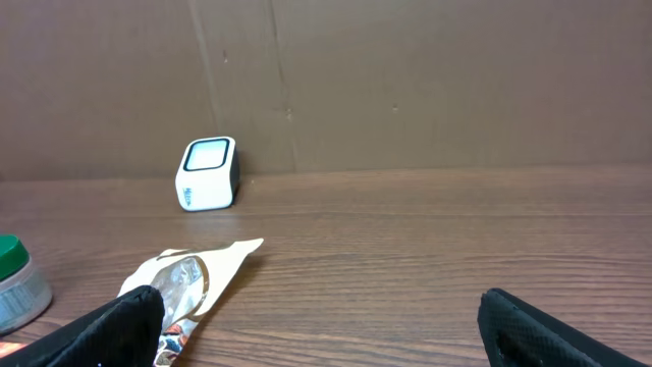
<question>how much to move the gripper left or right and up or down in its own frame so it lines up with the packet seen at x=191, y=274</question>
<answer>left: 13.6 centimetres, down: 15.4 centimetres</answer>
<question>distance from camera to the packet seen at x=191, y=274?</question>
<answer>33.7 centimetres</answer>
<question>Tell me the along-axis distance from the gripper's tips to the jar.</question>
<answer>18.7 centimetres</answer>
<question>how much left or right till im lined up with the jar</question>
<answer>left: 31.0 centimetres</answer>
